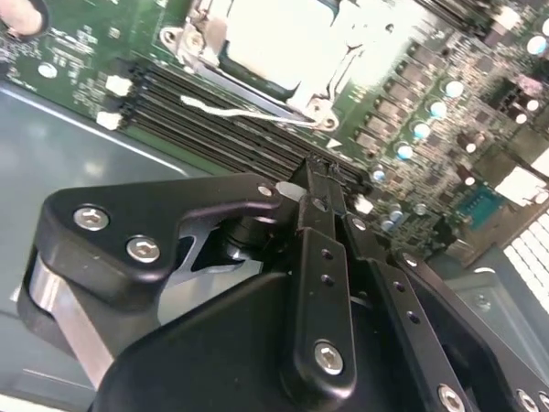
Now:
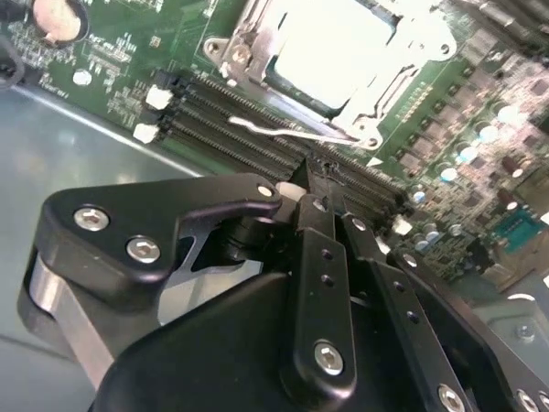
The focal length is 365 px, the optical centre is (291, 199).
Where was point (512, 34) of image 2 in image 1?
[451, 11]
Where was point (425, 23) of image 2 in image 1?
[365, 4]
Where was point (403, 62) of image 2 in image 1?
[349, 43]
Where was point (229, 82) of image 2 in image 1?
[186, 70]
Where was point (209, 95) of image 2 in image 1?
[169, 83]
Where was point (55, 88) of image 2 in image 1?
[22, 82]
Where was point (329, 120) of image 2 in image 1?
[285, 102]
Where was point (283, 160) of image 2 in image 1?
[245, 145]
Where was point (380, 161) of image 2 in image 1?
[338, 142]
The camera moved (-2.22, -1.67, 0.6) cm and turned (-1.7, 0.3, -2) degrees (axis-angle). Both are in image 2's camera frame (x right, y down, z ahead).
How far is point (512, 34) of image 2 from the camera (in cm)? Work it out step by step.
Same point in image 1: (451, 11)
Lens distortion: small
Without the rotation = (451, 11) rotated by (1.7, -0.3, 2) degrees = (458, 3)
Parallax in x = 458 − 512 = -54 px
Pixels from centre = 458 − 291 = 167 px
Depth = (focal length × move right − pixels from centre × move ahead) / parallax = (365 × (-2.22) − 167 × 0.6) / (-54) = (-810.3 − 100.2) / (-54) = -910.5 / (-54) = 16.9 cm
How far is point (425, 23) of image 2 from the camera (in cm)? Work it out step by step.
Same point in image 1: (365, 4)
Lens distortion: small
Without the rotation = (365, 4) rotated by (1.7, -0.3, 2) degrees = (371, -7)
Parallax in x = 371 − 425 = -54 px
Pixels from centre = 371 − 291 = 80 px
Depth = (focal length × move right − pixels from centre × move ahead) / parallax = (365 × (-2.22) − 80 × 0.6) / (-54) = (-810.3 − 48) / (-54) = -858.3 / (-54) = 15.9 cm
